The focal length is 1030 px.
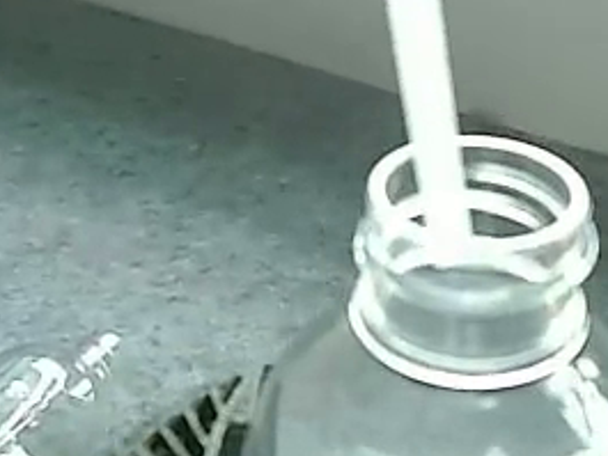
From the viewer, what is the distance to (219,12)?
0.60 meters

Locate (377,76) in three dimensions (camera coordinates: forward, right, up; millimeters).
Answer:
(549, 39, 81)

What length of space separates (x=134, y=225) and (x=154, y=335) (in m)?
0.08

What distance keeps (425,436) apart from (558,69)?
410 mm

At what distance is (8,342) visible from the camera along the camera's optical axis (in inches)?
14.09

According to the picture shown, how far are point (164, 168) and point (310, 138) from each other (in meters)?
0.07

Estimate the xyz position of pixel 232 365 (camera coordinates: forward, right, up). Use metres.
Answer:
(0.347, -0.023, -0.046)

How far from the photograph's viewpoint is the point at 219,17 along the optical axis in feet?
1.96

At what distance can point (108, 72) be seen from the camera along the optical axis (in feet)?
1.84

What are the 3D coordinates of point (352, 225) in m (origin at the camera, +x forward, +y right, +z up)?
(0.426, 0.020, 0.001)

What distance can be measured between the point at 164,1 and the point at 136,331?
30.9 centimetres

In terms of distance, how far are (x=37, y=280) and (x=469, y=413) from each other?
313mm

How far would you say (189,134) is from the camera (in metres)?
0.50

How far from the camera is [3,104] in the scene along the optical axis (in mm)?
523

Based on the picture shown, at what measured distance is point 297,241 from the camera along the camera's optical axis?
16.33 inches

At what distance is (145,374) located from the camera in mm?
343

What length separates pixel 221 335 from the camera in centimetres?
36.1
